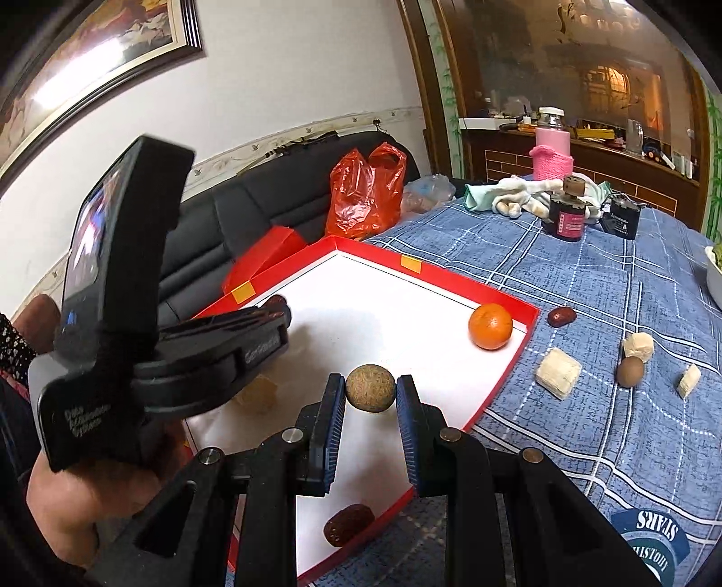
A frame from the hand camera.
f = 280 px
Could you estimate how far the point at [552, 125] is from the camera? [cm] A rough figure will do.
32 cm
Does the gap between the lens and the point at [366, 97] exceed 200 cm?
no
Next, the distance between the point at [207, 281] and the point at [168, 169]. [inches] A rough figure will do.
39 in
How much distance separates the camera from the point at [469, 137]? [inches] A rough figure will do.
46 in
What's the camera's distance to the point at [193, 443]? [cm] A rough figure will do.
17 cm
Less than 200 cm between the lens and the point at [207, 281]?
yes
